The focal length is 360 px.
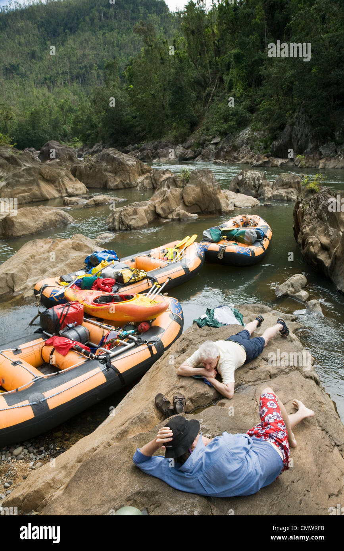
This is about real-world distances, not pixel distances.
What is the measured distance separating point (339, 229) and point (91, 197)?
1595 cm

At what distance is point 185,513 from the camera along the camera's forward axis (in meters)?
2.29

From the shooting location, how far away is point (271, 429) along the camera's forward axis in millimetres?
2652

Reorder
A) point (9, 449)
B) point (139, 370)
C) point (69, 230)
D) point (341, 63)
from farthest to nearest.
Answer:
point (341, 63)
point (69, 230)
point (139, 370)
point (9, 449)

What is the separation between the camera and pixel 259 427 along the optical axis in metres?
2.71

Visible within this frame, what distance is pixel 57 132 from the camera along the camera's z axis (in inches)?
2296

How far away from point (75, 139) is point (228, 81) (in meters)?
32.1

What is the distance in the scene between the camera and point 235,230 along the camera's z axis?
396 inches

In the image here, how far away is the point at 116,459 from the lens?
284 centimetres

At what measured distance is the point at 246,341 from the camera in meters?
4.12

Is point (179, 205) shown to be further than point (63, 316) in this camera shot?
Yes

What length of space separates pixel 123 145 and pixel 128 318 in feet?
156

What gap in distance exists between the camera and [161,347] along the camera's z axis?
5543 mm

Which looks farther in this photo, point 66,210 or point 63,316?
point 66,210

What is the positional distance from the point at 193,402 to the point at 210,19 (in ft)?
169

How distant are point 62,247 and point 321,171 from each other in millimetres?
18808

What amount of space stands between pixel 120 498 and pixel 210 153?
35.5 m

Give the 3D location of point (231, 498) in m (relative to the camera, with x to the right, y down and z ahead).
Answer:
(0.40, 1.48, 2.38)

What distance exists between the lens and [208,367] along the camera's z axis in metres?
3.72

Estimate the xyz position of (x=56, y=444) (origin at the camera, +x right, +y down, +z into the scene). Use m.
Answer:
(-1.46, 2.13, 4.49)

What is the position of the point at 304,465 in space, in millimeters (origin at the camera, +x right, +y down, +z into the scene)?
(999, 1431, 2693)

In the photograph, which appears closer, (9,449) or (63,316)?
(9,449)

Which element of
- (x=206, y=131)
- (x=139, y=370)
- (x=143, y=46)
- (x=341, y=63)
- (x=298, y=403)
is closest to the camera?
(x=298, y=403)
